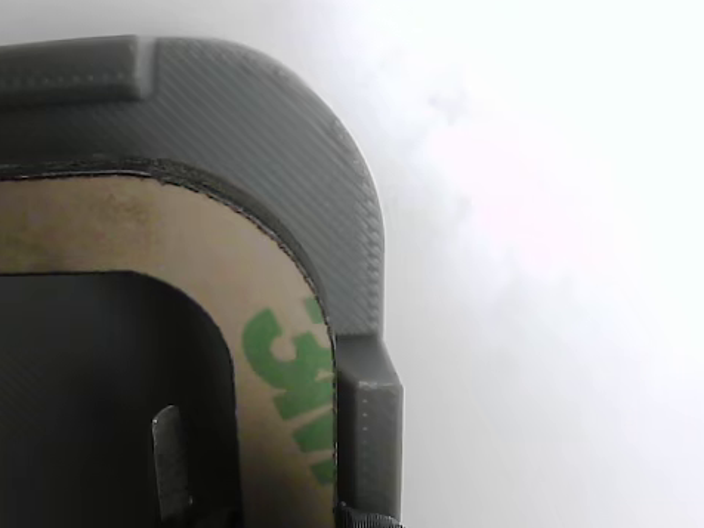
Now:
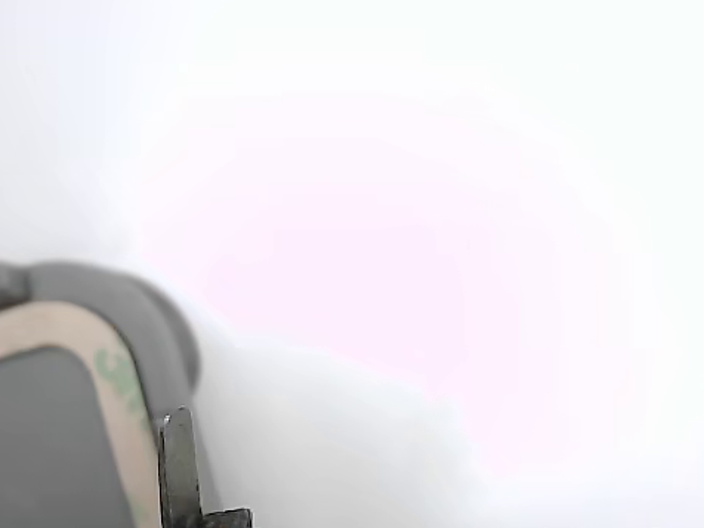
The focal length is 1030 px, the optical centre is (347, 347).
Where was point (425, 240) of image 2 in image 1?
[697, 137]
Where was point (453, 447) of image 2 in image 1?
[647, 413]
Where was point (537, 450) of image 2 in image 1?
out of view
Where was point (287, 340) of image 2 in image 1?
[484, 219]
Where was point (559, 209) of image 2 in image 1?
out of view
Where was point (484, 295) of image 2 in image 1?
out of view
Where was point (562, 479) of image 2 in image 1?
out of view
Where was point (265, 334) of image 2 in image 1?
[455, 202]
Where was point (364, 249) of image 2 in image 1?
[620, 124]
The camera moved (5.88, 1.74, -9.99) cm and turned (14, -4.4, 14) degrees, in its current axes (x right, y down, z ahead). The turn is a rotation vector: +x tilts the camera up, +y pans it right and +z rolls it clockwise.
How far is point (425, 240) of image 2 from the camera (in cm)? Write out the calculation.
In image 1: (697, 137)
Lens distortion: too large to triangulate
Depth by eye ≈ 29.9 cm
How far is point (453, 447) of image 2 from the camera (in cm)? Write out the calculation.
In image 1: (647, 413)
Lens distortion: too large to triangulate
Depth by eye ≈ 30.3 cm
